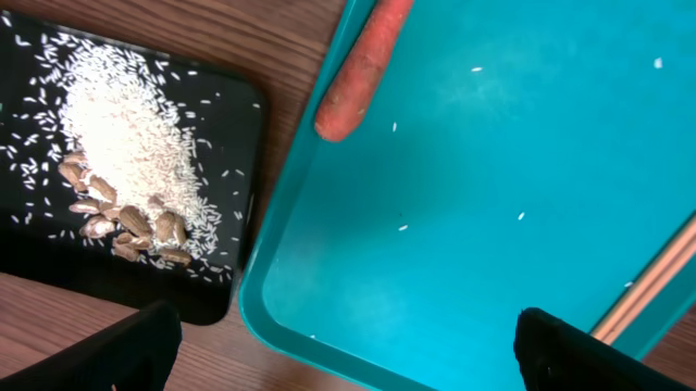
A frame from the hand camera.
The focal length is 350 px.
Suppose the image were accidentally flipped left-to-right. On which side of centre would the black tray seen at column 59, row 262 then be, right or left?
right
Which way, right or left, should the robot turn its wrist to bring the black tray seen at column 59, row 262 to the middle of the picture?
left
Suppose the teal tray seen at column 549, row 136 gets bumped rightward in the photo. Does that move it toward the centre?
no
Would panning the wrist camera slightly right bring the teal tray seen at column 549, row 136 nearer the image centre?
yes
